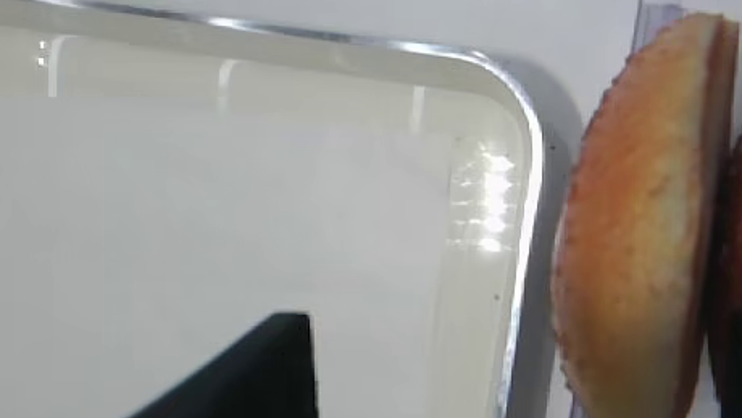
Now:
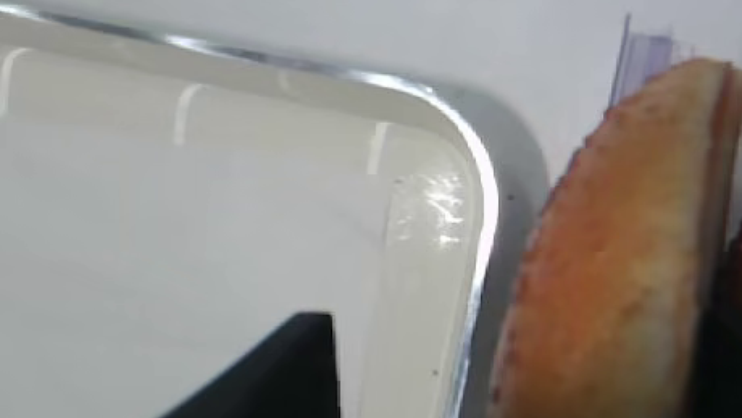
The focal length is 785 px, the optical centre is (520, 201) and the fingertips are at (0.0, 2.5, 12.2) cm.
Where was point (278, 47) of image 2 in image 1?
[330, 26]
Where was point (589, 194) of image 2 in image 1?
[619, 117]
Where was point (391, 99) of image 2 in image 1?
[449, 66]
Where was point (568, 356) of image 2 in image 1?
[611, 230]
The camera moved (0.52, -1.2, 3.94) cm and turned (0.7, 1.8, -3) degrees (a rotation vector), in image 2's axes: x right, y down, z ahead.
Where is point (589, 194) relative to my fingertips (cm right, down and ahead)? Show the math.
Match in image 1: (619, 117)
Lens distortion: small
Corrected for the turn = (619, 117) rotated by (-0.7, -1.8, 3) degrees = (598, 132)
Parallax in y = 132 − 194 = -62 px
Pixels from centre = 132 − 201 = -69 px
Depth = (focal length × move down − pixels from centre × move ahead) / parallax = (785 × (-1.2) − (-69) × 3.94) / (-62) = (-942 − (-271.86)) / (-62) = -670.14 / (-62) = 10.8 cm
Right of the camera = (x − centre x) × depth / focal length = (589 − 520) × 10.8 / 785 = 0.9 cm
Down from the camera = (y − centre y) × depth / focal length = (194 − 201) × 10.8 / 785 = -0.1 cm
From the fingertips = (right, down, depth) − fingertips = (0.9, -0.1, 10.8) − (0.0, 2.5, 12.2) = (0.9, -2.6, -1.4) cm
If I closed now, would that point be between the fingertips? no
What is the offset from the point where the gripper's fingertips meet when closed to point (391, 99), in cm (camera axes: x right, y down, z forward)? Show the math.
Match in image 1: (449, 66)
Lens distortion: small
Corrected for the turn = (449, 66) rotated by (-0.7, -1.8, 3) degrees = (431, 71)
Parallax in x = 431 − 391 = 40 px
Pixels from centre = 431 − 520 = -89 px
Depth = (focal length × move right − pixels from centre × move ahead) / parallax = (785 × 0.52 − (-89) × 3.94) / 40 = (408.2 − (-350.66)) / 40 = 758.86 / 40 = 19.0 cm
Right of the camera = (x − centre x) × depth / focal length = (391 − 520) × 19.0 / 785 = -3.1 cm
Down from the camera = (y − centre y) × depth / focal length = (99 − 201) × 19.0 / 785 = -2.5 cm
From the fingertips = (right, down, depth) − fingertips = (-3.1, -2.5, 19.0) − (0.0, 2.5, 12.2) = (-3.1, -5.0, 6.8) cm
If I closed now, would that point be between the fingertips? no
